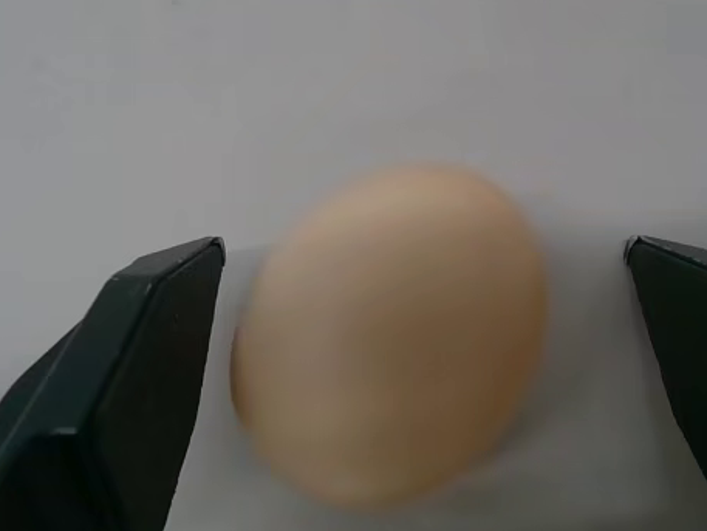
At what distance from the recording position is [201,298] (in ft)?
0.302

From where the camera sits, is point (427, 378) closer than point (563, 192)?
Yes

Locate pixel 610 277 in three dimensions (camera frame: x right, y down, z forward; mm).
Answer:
(43, 2, 100)

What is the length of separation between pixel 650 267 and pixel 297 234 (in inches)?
2.13

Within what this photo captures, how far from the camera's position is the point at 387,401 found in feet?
0.254

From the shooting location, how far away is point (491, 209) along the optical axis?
0.278ft

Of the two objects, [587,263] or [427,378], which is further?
[587,263]

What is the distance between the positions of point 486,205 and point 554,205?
25mm

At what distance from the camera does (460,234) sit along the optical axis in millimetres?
82

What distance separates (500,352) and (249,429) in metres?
0.035

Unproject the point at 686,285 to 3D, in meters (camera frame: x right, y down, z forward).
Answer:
(0.046, 0.003, 0.082)

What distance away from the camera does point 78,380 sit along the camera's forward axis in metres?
0.063

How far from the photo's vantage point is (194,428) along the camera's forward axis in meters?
0.087

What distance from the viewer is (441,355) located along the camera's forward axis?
7.8 cm

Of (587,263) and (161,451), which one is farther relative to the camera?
(587,263)

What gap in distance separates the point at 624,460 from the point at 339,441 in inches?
1.73

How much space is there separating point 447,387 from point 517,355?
0.011 metres

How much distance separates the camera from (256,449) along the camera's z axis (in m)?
0.093

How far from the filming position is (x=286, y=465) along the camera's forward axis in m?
0.081

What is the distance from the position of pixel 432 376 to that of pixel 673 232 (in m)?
0.053

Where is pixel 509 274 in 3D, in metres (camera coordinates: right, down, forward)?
(0.021, 0.001, 0.081)
